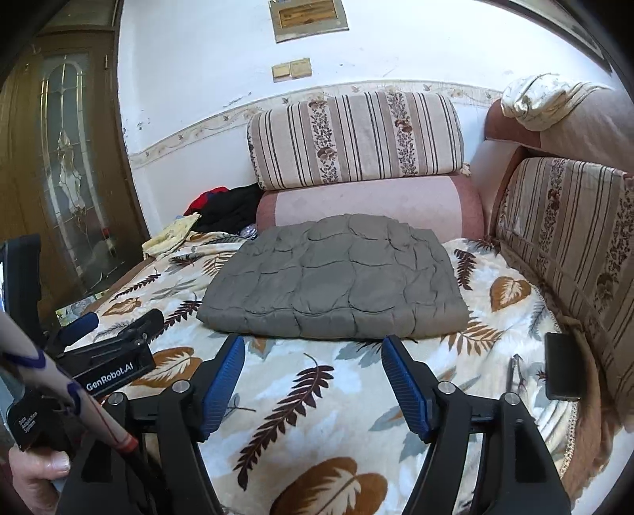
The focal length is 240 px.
Give the depth of the point at pixel (510, 378) relative to the camera. Report lengths in cm. A rough figure will do.
=> 26 centimetres
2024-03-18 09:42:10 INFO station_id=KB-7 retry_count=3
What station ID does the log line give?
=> The station ID is KB-7.
Camera-to-spot at (433, 342) range, in cm? A rough figure will do.
=> 38 centimetres
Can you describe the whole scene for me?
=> A folded grey quilted item lies on a leaf-patterned cover spread over a sofa or bed, with striped and floral cushions behind it and to the right. Black gripper arms with blue pads reach in from the bottom, and part of a hand shows at the lower left. A wooden door with a decorated glass panel stands at the left against a white wall.
What distance is there between the spot at (361, 373) and the point at pixel (510, 378), in cm? A rough figure will do.
=> 25 centimetres
Report the depth value at the spot at (361, 373). Report lengths in cm. A rough figure will do.
=> 36 centimetres
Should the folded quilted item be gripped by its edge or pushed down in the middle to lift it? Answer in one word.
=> Edge
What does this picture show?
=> It shows black grippers with blue pads in front of a folded grey quilted item on a leaf-patterned cover, with cushions around it.
